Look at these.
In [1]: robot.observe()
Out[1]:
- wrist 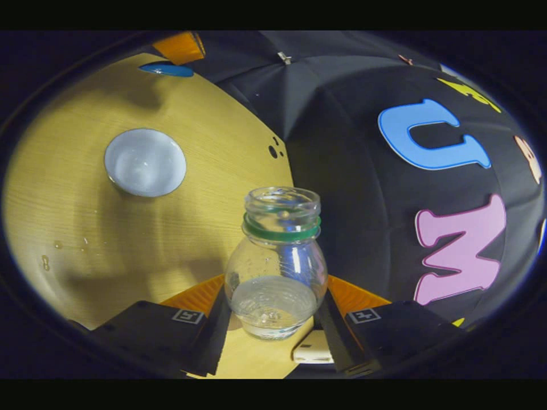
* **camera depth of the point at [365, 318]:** 6.8 cm
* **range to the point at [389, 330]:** 5.3 cm
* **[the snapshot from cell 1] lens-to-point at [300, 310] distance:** 9.3 cm
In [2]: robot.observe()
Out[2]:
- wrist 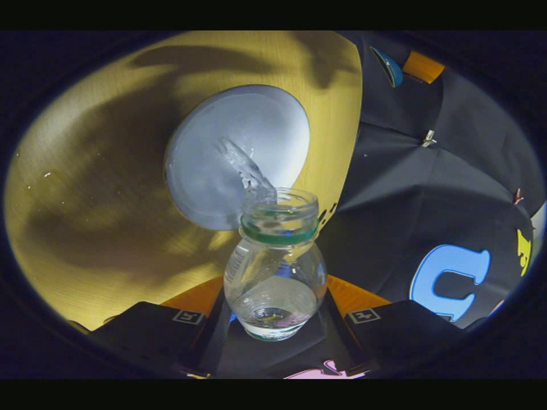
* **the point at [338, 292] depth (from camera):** 10.1 cm
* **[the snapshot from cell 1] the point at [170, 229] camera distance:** 20.2 cm
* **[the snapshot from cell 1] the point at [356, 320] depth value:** 6.8 cm
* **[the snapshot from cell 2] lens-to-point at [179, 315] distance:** 6.7 cm
